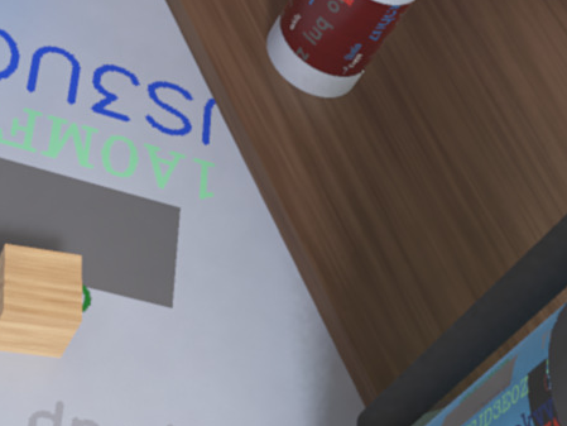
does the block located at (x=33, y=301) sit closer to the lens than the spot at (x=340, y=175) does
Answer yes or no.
yes
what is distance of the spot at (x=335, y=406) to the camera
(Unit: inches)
about 19.4 inches
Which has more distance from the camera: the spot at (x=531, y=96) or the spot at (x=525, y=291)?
the spot at (x=531, y=96)
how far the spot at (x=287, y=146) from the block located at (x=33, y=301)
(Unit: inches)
about 6.3 inches
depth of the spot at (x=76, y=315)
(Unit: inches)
about 17.1 inches
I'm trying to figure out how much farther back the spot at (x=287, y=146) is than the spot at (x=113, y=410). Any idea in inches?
about 3.9 inches
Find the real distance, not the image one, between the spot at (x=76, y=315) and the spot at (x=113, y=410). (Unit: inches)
about 1.6 inches
